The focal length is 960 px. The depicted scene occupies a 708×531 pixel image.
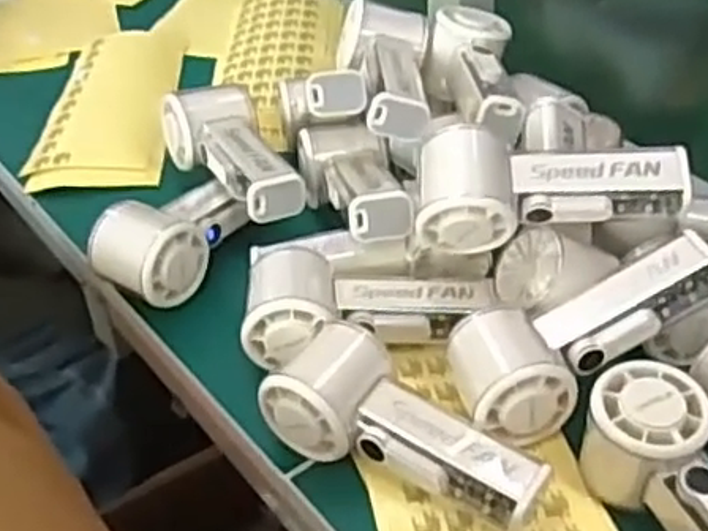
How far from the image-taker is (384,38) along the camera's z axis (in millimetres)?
686

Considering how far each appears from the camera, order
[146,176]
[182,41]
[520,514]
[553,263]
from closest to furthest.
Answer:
[520,514], [553,263], [146,176], [182,41]

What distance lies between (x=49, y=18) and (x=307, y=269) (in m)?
0.558

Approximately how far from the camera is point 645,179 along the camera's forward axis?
54.3 centimetres

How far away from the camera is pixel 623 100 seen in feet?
6.055

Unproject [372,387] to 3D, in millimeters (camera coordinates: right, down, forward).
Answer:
(10, 65, 510)

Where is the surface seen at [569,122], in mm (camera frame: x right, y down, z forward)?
(138, -92, 613)

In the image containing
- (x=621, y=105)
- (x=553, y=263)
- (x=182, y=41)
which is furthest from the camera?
(x=621, y=105)

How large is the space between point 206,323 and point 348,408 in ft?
0.504

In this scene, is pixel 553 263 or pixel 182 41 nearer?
pixel 553 263

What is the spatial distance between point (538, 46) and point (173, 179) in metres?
1.280

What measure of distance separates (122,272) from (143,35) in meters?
0.390

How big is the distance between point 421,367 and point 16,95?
557 millimetres

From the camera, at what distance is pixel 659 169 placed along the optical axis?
1.779 feet

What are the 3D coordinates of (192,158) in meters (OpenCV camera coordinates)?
(-0.118, -0.078, 0.695)

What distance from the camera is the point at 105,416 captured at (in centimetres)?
105.3

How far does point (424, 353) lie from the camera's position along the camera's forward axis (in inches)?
22.70

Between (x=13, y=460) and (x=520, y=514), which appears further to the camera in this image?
(x=13, y=460)

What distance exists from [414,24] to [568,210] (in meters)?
0.249

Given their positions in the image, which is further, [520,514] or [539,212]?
[539,212]

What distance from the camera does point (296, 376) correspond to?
504mm

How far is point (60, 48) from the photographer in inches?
36.67

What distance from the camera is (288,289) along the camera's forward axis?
0.569 meters
